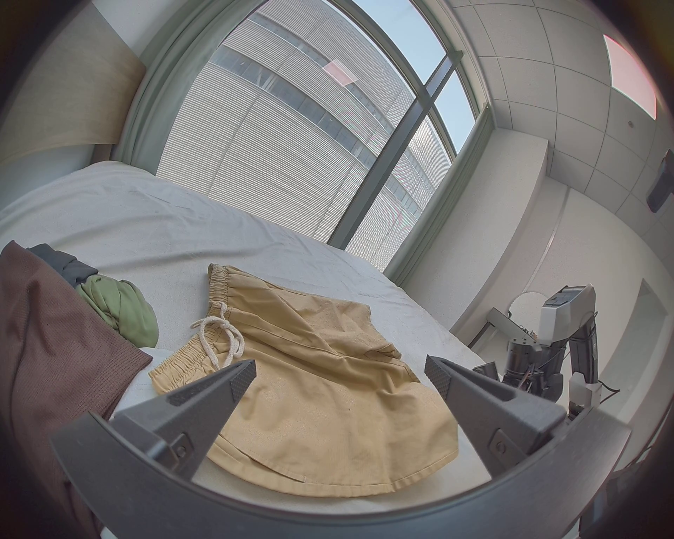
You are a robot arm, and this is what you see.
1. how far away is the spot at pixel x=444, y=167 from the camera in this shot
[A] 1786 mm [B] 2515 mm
A
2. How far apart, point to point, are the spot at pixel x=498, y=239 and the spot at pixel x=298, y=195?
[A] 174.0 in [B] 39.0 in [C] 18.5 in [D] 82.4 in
D
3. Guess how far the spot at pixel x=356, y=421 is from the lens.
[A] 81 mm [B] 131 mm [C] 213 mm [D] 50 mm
C
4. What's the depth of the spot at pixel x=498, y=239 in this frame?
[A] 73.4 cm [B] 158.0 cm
B
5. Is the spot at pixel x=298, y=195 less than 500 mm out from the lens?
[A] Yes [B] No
B
